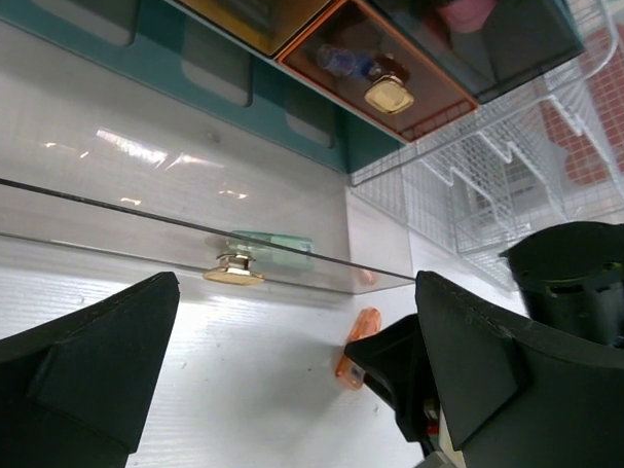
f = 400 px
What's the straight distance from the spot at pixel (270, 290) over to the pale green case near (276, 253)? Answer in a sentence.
As the crow flies, the spot at pixel (270, 290) to the pale green case near (276, 253) is 7.6 cm.
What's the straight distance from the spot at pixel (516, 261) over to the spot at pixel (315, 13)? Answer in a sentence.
As the crow flies, the spot at pixel (516, 261) to the spot at pixel (315, 13) is 19.0 cm.
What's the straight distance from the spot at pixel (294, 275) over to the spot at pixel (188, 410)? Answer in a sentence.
As the crow flies, the spot at pixel (294, 275) to the spot at pixel (188, 410) is 12.1 cm.
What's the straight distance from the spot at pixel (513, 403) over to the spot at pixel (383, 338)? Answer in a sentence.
As the crow flies, the spot at pixel (513, 403) to the spot at pixel (383, 338) is 25.6 cm.
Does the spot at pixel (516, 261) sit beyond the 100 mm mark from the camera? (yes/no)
yes
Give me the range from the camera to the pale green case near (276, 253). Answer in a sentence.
Measured from the camera, the pale green case near (276, 253) is 25.9 cm away.
